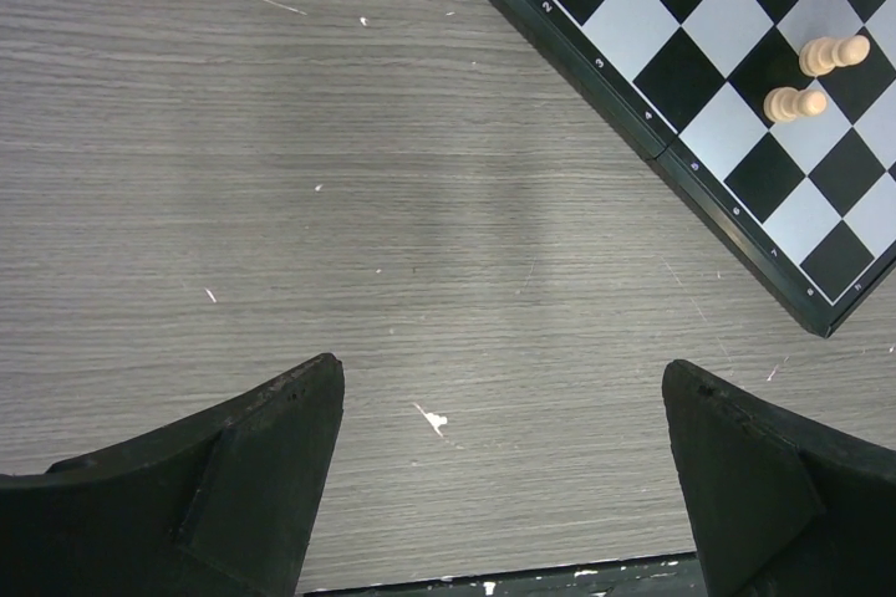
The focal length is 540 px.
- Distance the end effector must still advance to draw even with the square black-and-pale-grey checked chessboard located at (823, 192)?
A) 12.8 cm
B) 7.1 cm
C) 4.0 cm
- A
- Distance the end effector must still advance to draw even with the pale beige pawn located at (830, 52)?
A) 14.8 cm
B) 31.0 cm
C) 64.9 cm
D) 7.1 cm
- A
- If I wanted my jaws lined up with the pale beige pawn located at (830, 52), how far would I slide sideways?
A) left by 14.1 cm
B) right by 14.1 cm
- B
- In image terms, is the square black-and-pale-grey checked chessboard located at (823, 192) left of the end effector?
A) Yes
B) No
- B
